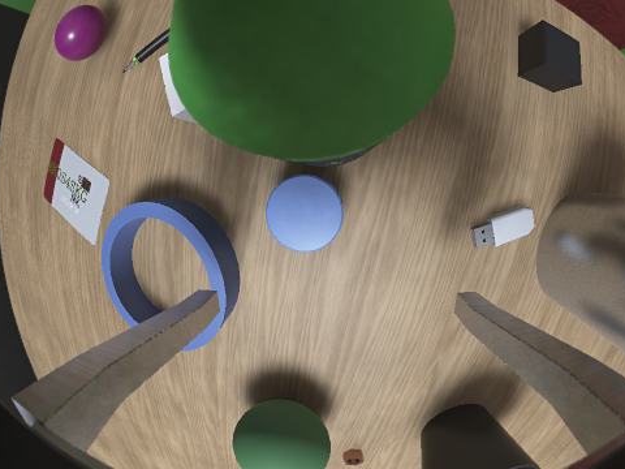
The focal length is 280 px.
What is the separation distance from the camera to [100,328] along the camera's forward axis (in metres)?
0.192

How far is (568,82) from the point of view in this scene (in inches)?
3.82

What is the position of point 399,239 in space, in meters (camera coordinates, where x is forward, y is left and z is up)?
(0.151, -0.048, -0.003)

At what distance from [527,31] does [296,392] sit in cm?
28.5

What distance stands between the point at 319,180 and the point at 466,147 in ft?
0.281

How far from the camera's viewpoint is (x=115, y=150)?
15.6 cm

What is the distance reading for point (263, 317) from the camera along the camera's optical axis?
0.557 feet

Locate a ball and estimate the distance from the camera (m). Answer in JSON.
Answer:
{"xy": [281, 438], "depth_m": 0.134}

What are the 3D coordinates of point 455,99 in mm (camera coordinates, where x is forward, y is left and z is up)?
(130, -77, 76)

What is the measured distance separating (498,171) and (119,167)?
0.787 ft

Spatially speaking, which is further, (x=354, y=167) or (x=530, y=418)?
(x=530, y=418)

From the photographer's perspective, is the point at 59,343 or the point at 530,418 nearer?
the point at 530,418

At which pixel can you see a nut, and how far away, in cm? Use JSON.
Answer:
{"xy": [353, 454], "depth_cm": 18.8}

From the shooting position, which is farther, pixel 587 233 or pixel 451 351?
pixel 451 351

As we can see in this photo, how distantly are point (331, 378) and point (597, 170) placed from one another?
0.246m

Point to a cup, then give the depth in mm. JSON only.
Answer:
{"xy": [470, 442], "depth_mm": 132}

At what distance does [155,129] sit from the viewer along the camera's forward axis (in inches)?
5.92

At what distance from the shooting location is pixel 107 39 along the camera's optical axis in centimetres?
13.8

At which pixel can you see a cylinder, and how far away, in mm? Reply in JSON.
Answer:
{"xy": [305, 213], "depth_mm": 132}

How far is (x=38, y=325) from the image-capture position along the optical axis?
0.210m

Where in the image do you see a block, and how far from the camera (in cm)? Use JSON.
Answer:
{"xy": [550, 57], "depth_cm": 9.0}

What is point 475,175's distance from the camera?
13.8 cm

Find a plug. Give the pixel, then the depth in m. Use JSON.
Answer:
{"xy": [503, 227], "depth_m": 0.135}
